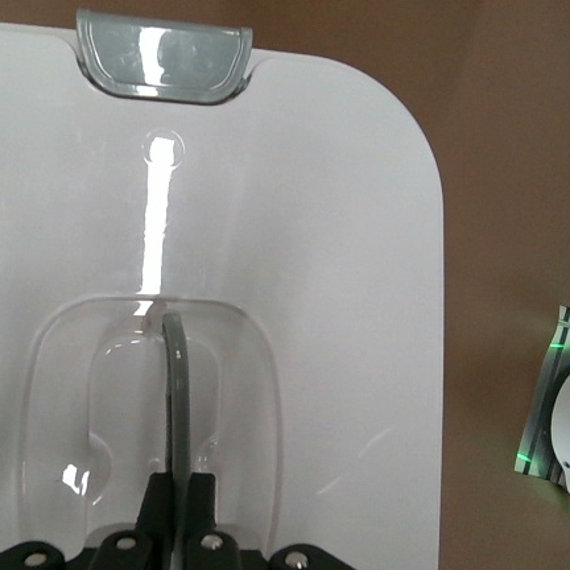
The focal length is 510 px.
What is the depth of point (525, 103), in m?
0.527
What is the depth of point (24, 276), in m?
0.194
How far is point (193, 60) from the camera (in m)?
0.186
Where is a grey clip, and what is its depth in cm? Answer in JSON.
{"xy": [139, 58], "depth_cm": 18.3}
